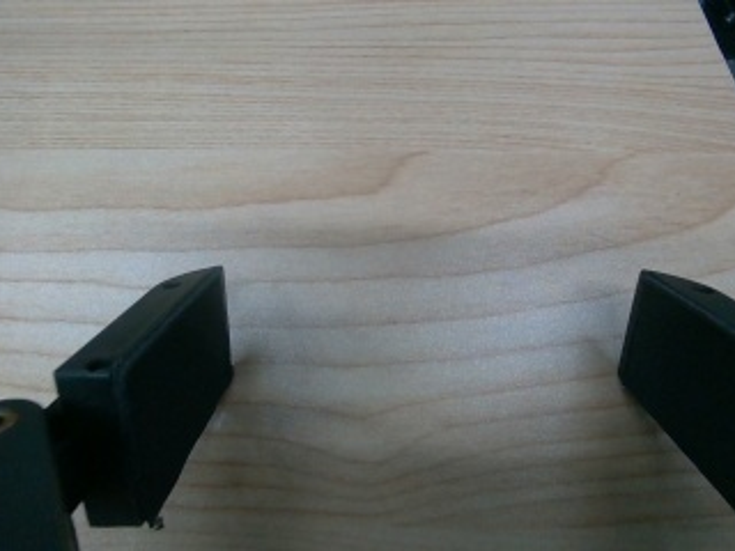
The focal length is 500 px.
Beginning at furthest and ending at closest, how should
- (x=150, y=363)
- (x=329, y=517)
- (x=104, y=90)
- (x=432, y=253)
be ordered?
(x=104, y=90), (x=432, y=253), (x=329, y=517), (x=150, y=363)

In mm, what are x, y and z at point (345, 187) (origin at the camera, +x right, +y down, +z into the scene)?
(-5, -22, 124)

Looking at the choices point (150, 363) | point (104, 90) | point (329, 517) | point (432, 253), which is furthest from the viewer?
point (104, 90)

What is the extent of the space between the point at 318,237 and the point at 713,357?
0.263ft

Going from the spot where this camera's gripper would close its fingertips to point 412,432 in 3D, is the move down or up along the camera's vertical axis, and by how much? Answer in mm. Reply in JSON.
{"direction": "down", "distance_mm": 22}

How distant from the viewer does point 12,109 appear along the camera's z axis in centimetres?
13.7

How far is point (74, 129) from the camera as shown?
0.13m

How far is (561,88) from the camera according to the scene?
13.9cm

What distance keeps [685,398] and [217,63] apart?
0.460 feet

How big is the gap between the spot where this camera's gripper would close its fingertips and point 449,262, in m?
0.01

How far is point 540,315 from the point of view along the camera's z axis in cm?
10.8

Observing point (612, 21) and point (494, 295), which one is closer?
point (494, 295)

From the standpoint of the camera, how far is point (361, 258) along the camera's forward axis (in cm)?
11.5

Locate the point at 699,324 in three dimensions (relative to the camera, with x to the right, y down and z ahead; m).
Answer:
(0.048, 0.007, 0.071)

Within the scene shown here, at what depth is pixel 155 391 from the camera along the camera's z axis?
64 millimetres

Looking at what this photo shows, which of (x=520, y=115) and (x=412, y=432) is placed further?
(x=520, y=115)

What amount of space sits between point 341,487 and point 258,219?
0.208ft

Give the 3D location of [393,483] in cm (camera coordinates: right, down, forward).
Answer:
(0.5, 3.9, 9.3)

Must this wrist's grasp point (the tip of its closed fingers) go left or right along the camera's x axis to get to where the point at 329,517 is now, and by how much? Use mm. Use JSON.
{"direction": "left", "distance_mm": 18}

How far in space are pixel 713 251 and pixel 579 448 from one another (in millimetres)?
59

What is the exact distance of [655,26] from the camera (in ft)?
0.49

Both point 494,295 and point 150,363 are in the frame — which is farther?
point 494,295

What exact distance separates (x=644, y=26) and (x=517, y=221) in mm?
86

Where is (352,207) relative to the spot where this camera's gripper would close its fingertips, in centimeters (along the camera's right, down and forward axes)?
(-1.4, -2.5, 0.9)

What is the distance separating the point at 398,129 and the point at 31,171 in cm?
9.5

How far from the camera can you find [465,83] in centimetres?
14.0

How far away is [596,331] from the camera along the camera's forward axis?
106 millimetres
